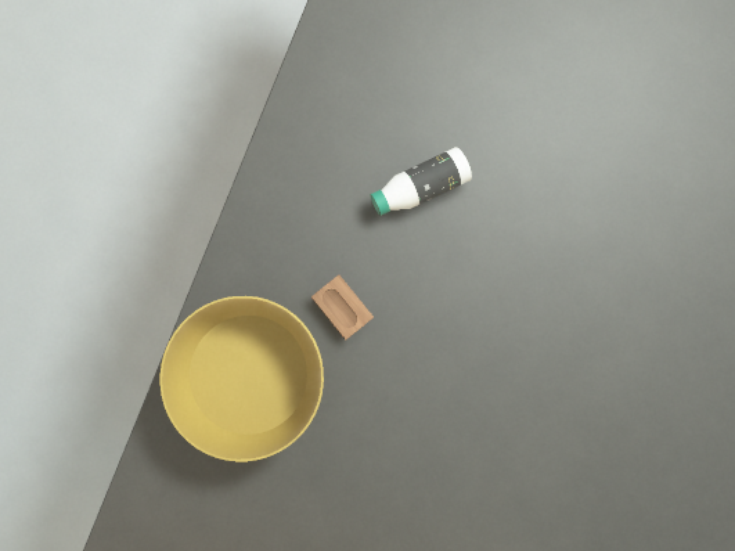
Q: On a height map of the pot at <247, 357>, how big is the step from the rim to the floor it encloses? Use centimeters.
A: 7.5 cm
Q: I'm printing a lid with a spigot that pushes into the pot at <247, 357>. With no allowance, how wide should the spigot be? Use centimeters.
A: 18.3 cm
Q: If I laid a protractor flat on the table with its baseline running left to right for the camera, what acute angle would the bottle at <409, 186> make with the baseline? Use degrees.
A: 26°
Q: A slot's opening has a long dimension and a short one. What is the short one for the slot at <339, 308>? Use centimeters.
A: 2.3 cm
